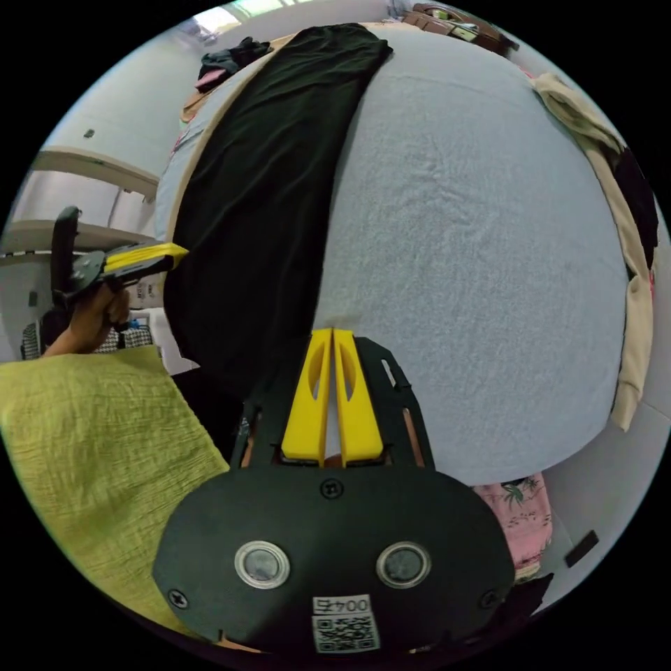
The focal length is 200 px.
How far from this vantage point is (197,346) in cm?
39.6

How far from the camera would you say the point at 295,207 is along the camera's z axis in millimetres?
296

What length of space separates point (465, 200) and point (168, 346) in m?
2.10

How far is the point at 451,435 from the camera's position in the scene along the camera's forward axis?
293 millimetres

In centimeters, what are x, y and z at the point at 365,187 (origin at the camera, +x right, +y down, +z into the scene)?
(5.0, -26.9, 27.9)

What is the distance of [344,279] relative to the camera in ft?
1.01

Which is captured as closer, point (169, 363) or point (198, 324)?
point (198, 324)

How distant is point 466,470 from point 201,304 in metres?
0.65

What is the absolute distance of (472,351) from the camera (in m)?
0.27

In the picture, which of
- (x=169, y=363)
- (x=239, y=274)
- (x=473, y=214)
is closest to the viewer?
(x=473, y=214)

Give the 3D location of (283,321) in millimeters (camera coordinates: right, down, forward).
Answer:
(-89, -37, 320)

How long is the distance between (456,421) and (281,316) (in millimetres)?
351

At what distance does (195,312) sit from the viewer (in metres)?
0.38

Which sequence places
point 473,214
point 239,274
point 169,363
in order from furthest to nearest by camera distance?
point 169,363, point 239,274, point 473,214

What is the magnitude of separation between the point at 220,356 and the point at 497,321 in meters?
0.52

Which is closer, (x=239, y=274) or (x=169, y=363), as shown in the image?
(x=239, y=274)

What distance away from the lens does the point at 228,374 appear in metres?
0.37

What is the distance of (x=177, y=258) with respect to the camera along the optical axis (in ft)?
1.12

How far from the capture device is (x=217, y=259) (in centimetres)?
34.3

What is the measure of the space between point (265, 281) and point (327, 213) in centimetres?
16.1

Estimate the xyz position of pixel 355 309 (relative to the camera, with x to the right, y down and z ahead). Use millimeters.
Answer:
(29, -54, 310)

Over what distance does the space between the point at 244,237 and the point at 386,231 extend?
259mm

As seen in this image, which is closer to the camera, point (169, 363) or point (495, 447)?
point (495, 447)
